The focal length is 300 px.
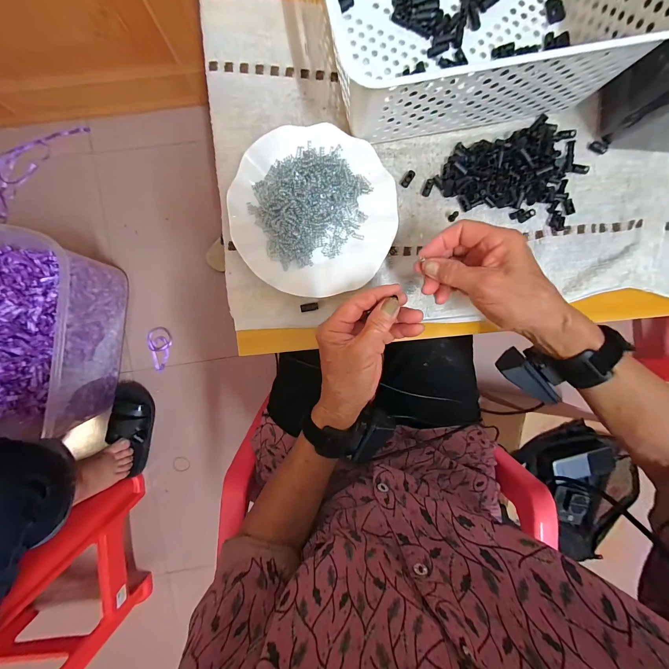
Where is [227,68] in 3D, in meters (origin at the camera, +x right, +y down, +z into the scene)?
(-0.122, -0.304, 0.345)

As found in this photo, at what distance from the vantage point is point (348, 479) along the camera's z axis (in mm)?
395

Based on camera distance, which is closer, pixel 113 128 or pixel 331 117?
pixel 331 117

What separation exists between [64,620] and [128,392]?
69.3 cm

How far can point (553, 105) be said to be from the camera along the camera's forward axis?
1.115 ft

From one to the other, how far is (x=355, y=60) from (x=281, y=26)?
0.094 meters

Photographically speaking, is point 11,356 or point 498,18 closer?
point 498,18

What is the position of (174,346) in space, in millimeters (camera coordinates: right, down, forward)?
(-445, 34, 839)

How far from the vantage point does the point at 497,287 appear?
25.6 cm

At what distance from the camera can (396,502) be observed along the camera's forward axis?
32.1 centimetres

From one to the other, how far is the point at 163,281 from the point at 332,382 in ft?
2.398

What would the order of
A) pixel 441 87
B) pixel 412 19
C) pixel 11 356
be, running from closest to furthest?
1. pixel 441 87
2. pixel 412 19
3. pixel 11 356

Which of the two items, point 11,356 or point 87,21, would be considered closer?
point 87,21

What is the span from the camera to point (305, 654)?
0.684ft

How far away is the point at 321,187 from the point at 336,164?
0.032m

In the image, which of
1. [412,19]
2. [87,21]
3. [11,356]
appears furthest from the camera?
[11,356]

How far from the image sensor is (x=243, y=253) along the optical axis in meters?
0.334

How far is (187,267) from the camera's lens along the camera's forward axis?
2.703 ft

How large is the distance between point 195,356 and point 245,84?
0.674 metres

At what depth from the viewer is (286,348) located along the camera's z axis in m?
0.384

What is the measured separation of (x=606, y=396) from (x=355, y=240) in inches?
11.45

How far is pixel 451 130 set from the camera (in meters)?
0.346

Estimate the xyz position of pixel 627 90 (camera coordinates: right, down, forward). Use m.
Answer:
(0.342, -0.285, 0.352)
